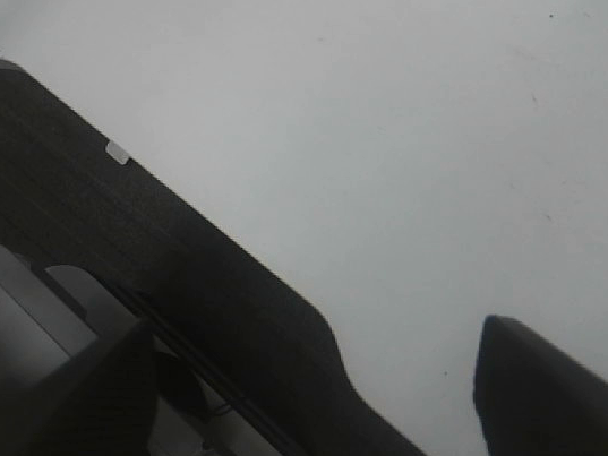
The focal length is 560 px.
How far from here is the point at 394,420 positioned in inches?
13.64

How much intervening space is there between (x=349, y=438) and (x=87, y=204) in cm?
73.3

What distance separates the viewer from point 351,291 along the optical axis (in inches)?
14.44

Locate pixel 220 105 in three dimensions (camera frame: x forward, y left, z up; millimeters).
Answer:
(413, 61, 89)

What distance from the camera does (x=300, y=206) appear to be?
385 mm

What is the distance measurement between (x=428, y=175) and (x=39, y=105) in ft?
3.88

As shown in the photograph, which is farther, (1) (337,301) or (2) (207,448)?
(2) (207,448)

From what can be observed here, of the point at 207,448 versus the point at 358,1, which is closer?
the point at 358,1

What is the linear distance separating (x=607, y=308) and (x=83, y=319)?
52.0 centimetres

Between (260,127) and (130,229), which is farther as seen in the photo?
(130,229)

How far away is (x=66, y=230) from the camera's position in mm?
1242

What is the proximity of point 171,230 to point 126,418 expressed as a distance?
112.9cm

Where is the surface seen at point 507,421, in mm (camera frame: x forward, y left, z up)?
(105, -38, -36)

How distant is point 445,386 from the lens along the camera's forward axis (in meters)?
0.34

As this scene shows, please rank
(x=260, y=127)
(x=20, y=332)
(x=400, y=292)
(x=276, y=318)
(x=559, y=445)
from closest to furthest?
(x=559, y=445), (x=400, y=292), (x=260, y=127), (x=20, y=332), (x=276, y=318)

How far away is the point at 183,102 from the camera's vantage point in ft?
1.37

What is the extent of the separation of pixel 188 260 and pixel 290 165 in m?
0.84

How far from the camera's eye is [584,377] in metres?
0.09

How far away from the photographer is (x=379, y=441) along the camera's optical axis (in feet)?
3.49

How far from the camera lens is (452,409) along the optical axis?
342 mm

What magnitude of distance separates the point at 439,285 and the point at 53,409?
30.2 centimetres

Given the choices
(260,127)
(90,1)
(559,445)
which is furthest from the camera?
(90,1)

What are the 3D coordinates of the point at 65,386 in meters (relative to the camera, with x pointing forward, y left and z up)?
(0.089, 0.037, -0.024)
